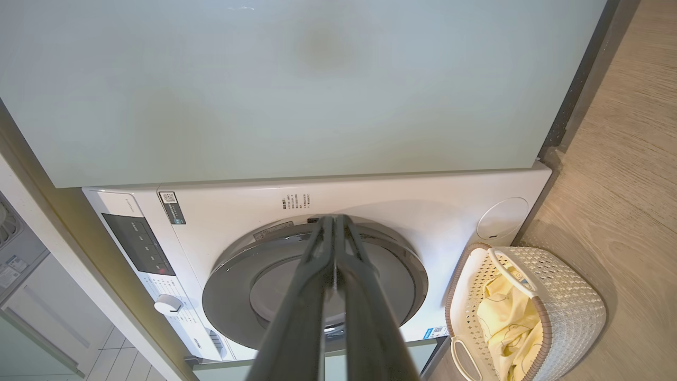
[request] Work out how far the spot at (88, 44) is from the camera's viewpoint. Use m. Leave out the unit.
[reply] 0.265
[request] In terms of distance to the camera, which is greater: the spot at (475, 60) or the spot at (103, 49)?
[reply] spot at (475, 60)
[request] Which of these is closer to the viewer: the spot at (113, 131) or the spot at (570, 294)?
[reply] spot at (113, 131)
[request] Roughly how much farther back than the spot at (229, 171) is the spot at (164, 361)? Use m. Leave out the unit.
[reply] 0.275
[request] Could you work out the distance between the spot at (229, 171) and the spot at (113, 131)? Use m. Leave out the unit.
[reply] 0.146
